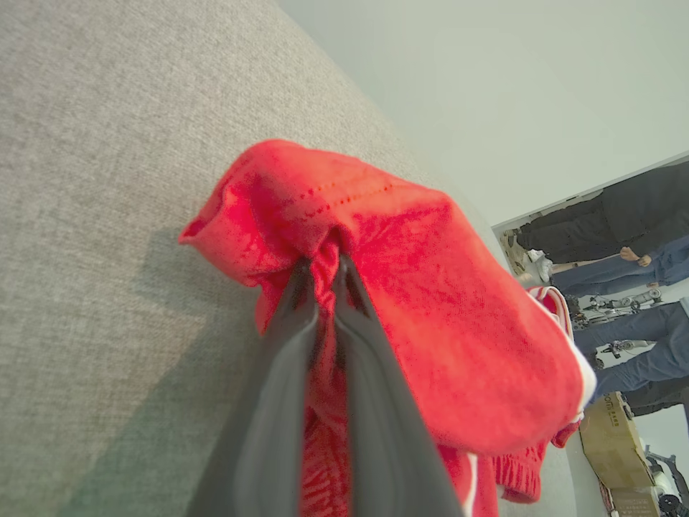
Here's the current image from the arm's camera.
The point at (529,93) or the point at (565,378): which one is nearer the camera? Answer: The point at (565,378)
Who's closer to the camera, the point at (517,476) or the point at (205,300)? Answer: The point at (205,300)
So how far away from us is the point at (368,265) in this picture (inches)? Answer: 4.3 in
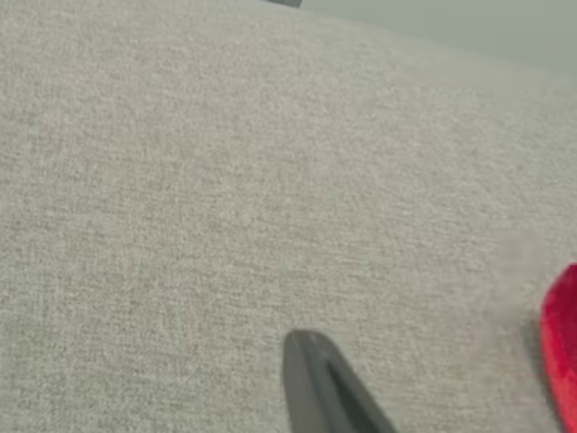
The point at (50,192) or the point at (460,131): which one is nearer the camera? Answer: The point at (50,192)
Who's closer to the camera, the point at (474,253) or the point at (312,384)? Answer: The point at (312,384)
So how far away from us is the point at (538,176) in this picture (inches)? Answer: 13.4 in
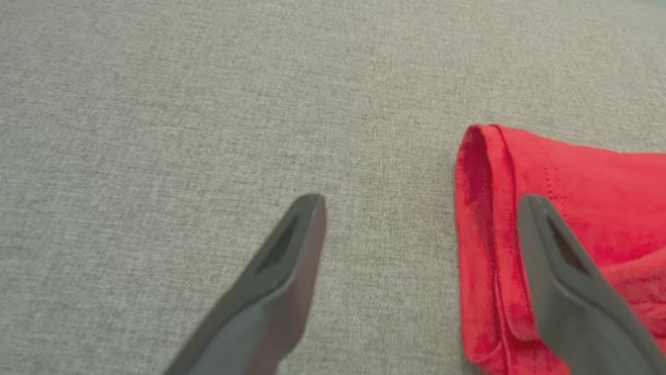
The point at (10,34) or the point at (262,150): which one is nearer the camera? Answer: The point at (262,150)
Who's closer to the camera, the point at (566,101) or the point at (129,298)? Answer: The point at (129,298)
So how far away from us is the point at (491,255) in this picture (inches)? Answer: 6.7 in
